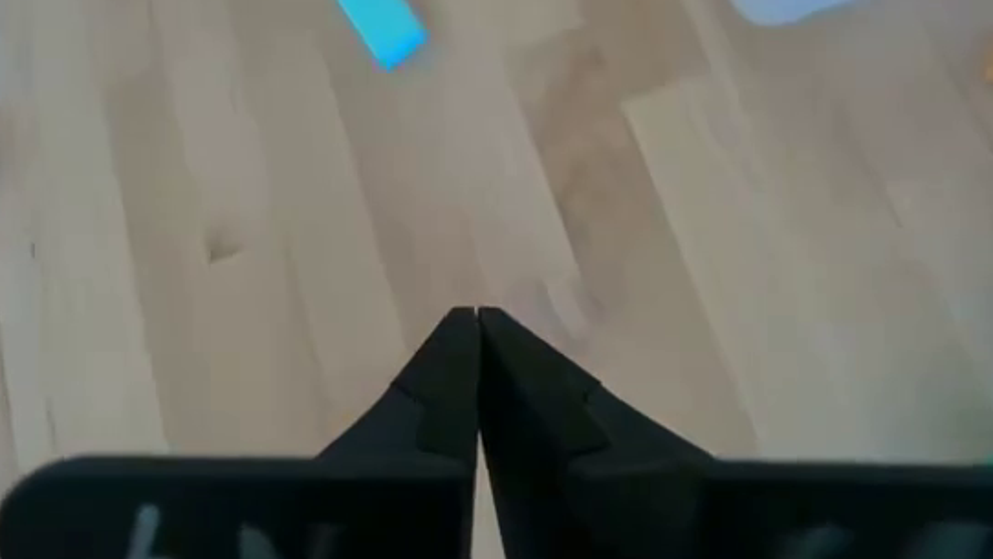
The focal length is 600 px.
[request] How far should the hand move laterally to line up with the teal block seen at (376, 8)?
[reply] left: 2.9 centimetres
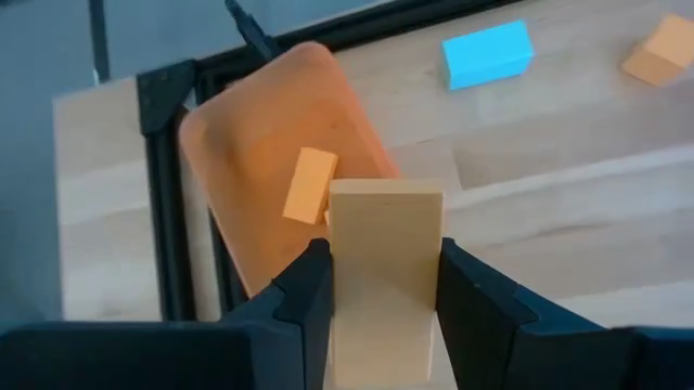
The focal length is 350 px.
[request] How far should the hand move laterally to line up with the orange block seen at (309, 184)?
[reply] left: 4.4 centimetres
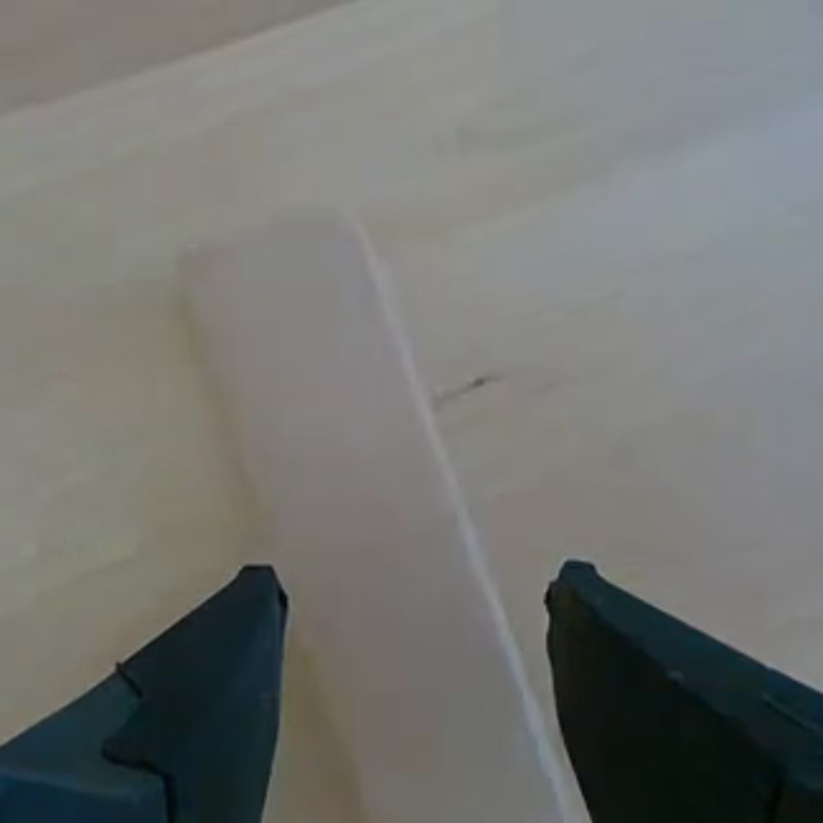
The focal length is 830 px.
[request] How far should the hand move laterally to line up with the long plain wood block seen at (346, 483)?
[reply] left: 0.7 centimetres
